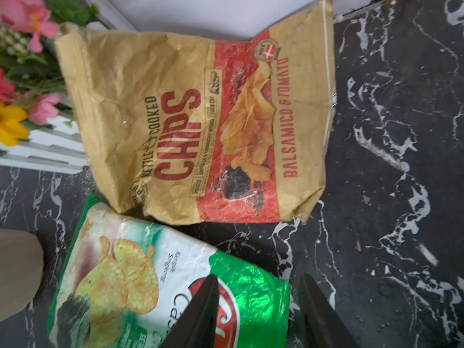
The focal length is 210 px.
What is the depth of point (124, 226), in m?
0.238
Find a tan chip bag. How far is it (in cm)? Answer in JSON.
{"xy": [205, 119], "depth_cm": 26.2}
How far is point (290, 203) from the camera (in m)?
0.194
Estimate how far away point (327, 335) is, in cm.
6.0
